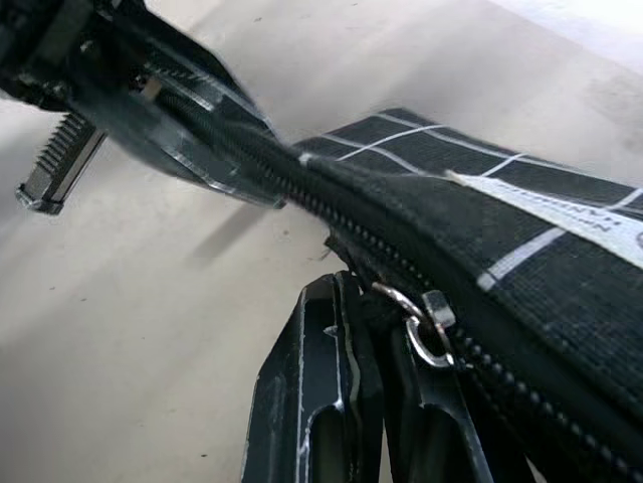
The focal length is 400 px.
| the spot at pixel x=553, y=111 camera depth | 158 mm. |
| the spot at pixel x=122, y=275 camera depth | 184 mm. |
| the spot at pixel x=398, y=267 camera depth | 71 mm. |
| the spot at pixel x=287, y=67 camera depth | 214 mm. |
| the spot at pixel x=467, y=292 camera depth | 63 mm. |
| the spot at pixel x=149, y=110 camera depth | 110 mm. |
